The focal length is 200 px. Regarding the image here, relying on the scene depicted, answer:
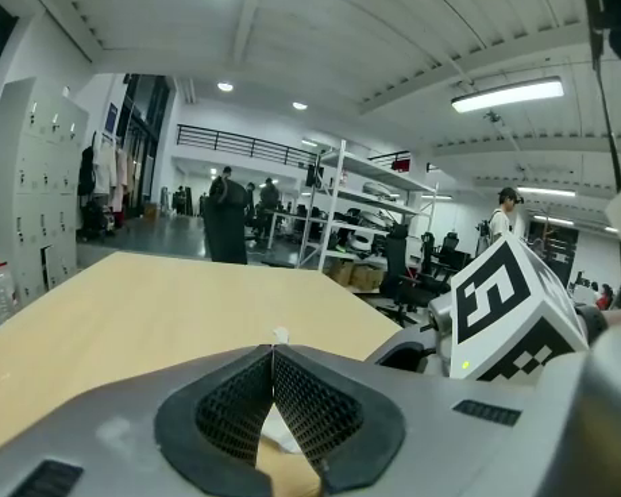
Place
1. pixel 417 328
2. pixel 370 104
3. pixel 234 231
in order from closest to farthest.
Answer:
pixel 417 328 < pixel 234 231 < pixel 370 104

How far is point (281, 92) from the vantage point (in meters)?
2.224

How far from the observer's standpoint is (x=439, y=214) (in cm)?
571.8

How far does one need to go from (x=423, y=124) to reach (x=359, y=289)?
272.6 cm

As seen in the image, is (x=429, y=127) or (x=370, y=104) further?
(x=429, y=127)

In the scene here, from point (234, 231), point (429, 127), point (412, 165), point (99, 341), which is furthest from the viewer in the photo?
point (412, 165)

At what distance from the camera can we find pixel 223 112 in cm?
392.6

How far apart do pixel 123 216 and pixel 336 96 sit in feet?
12.513

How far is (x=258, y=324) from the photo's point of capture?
0.459 m

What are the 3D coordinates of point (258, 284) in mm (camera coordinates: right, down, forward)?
(-185, 131, 714)

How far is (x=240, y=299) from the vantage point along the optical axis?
0.567 meters

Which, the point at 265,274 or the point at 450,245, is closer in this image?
the point at 265,274

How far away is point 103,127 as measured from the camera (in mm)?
1734

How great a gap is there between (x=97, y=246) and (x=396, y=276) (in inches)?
140.26

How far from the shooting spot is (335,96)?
8.196 ft

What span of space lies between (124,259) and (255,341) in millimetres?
642

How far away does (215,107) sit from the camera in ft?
12.557

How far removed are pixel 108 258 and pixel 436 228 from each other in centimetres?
700.6

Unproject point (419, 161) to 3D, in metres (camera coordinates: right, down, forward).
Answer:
(2.008, -1.544, 3.451)

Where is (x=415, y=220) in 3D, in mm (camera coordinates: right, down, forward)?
(1861, -479, 3534)

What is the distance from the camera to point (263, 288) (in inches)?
27.06

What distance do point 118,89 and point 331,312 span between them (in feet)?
13.485

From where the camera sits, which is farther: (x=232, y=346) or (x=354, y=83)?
(x=354, y=83)
